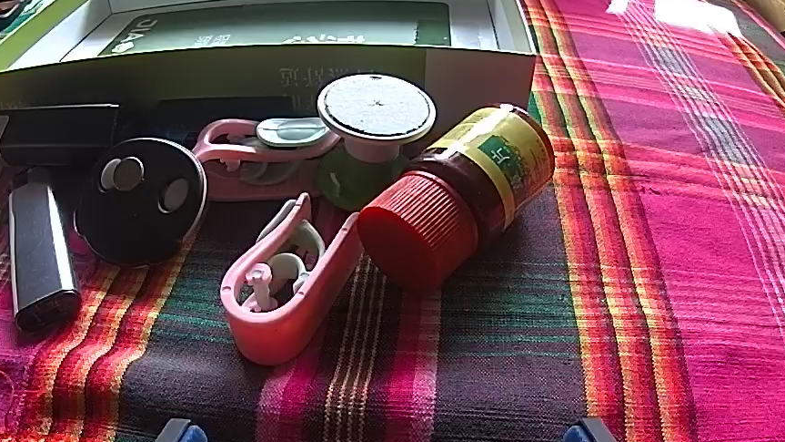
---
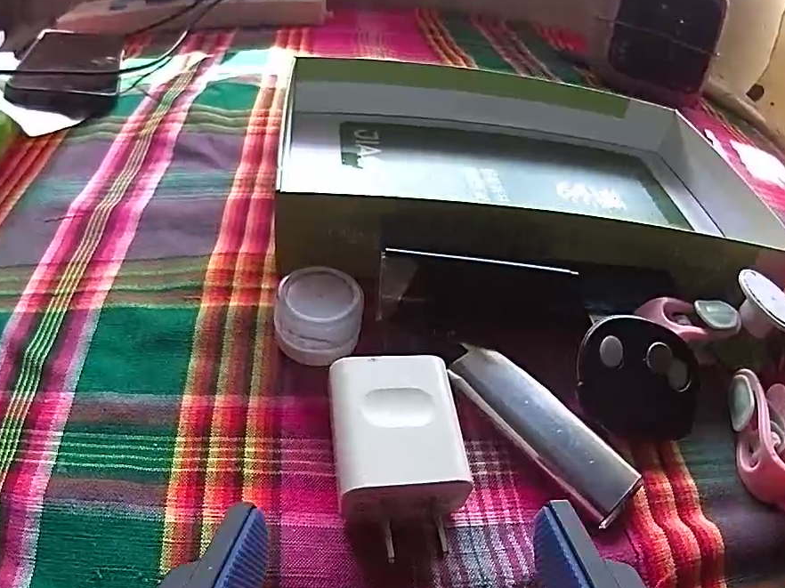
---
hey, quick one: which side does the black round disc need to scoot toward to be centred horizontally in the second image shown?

Left

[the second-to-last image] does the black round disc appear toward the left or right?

Left

